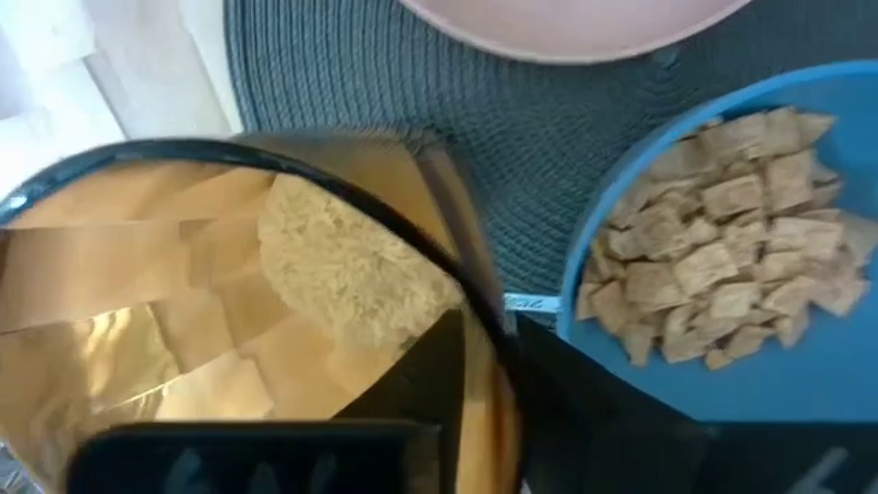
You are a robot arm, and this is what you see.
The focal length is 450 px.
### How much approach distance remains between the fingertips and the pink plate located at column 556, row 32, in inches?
3.5in.

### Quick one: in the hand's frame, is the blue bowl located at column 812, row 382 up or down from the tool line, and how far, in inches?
Down by 2.3in.

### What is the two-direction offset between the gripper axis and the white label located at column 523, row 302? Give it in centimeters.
Right by 3.1cm and down by 4.7cm.

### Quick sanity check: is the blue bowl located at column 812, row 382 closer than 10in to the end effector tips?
Yes.

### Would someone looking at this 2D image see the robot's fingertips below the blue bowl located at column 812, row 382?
No.

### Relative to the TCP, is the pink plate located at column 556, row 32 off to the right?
Yes.

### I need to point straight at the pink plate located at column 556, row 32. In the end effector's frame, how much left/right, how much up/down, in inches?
Right by 1.3in and up by 3.0in.

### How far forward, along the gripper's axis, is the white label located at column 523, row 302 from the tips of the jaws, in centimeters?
10.9cm.

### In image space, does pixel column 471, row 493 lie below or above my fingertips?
Below.

